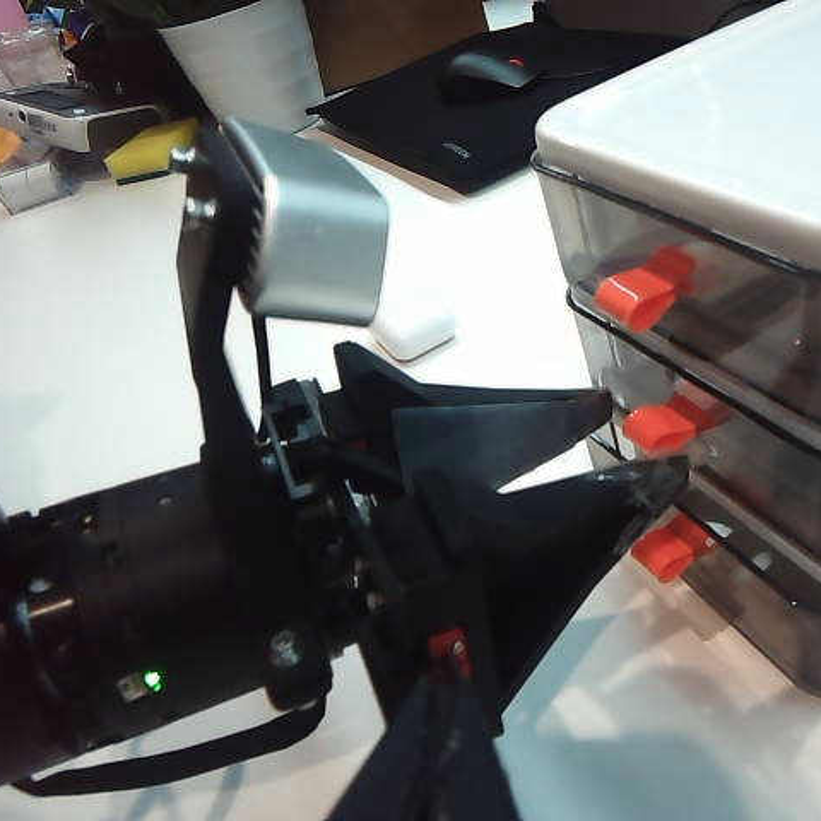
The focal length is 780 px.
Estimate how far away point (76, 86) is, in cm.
97.0
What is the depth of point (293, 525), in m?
0.17
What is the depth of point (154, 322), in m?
0.57
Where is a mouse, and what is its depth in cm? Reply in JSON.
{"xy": [478, 76], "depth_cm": 71.1}
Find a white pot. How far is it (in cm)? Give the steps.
Location: (248, 59)
Edge pixels: (198, 89), (313, 55)
Apparent span = sqrt((313 - 198)^2 + (89 - 55)^2) = 120 px
Physical span: about 12.8 cm
Distance from the camera = focal length * physical span / apparent span = 780 * 12.8 / 120 = 83.2 cm
